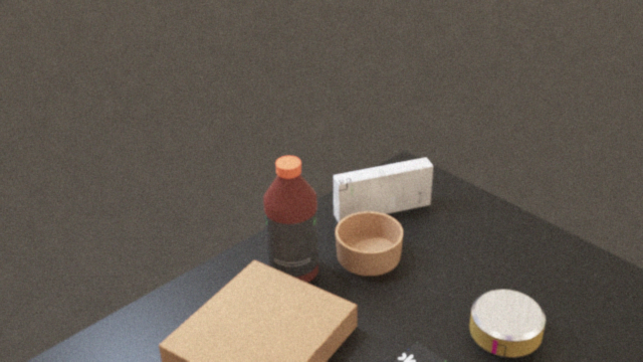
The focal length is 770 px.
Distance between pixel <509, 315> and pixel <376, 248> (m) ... 0.224
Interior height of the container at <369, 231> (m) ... 0.038
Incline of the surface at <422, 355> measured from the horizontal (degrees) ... 0
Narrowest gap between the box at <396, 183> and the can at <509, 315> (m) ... 0.227
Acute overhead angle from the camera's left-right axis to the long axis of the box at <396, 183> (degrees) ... 17
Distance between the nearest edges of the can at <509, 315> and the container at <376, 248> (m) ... 0.130
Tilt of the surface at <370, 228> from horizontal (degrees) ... 87
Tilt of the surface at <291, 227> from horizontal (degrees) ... 90
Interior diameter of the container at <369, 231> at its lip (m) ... 0.084
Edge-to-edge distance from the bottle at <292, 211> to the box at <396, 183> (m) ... 0.082
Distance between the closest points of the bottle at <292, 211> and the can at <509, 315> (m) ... 0.210
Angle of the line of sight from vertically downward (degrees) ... 56
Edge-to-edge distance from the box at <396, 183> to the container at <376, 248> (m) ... 0.034
